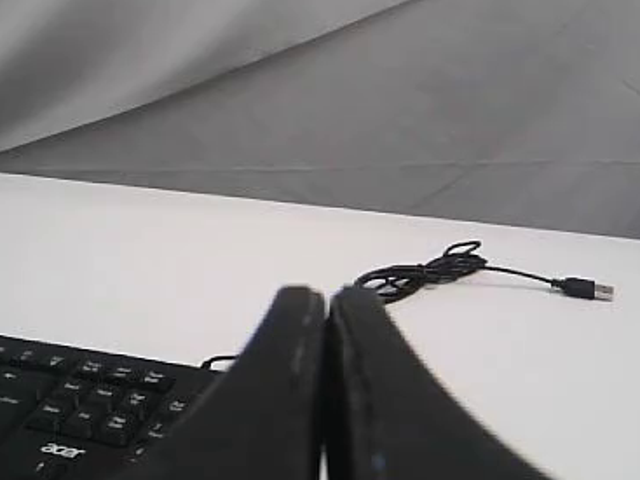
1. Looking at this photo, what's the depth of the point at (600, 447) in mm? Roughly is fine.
~460 millimetres
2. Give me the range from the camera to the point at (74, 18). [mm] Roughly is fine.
~1099 millimetres
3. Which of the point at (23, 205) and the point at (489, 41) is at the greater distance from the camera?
the point at (489, 41)
